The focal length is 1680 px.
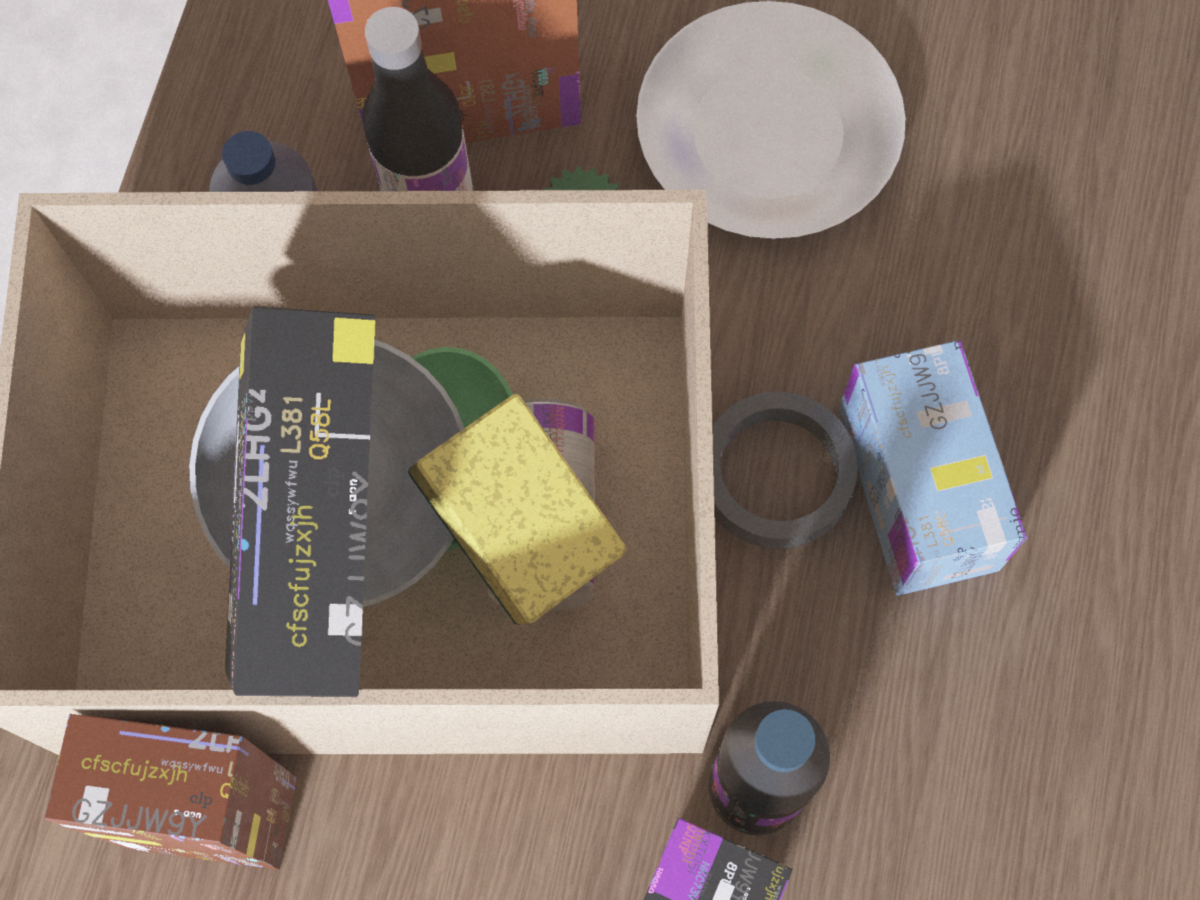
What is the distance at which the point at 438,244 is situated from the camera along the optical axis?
102.6cm

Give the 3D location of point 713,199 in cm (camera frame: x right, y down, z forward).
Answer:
(7.8, -17.1, 114.9)

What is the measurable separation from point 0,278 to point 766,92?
1213mm

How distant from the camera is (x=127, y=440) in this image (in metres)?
1.106

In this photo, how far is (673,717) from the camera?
91.8 cm

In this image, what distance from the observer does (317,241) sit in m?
1.021

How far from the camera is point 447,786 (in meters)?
1.035

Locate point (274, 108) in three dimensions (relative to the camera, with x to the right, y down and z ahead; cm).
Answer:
(-23.0, -24.1, 118.8)

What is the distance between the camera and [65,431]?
1.035 metres

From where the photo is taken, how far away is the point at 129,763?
87.9cm

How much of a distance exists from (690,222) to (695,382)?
0.358ft

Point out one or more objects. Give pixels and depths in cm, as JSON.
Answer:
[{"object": "sponge", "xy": [517, 511], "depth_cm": 95.5}, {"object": "bottle", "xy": [411, 112], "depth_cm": 99.3}]

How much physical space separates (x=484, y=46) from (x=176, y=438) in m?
0.325

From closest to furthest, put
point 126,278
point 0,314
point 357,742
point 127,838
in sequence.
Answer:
point 127,838 < point 357,742 < point 126,278 < point 0,314

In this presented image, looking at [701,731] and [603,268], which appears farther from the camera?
[603,268]

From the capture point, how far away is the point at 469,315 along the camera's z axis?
1.129 metres

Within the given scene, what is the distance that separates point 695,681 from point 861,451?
20.8 centimetres

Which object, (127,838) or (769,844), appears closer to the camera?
(127,838)
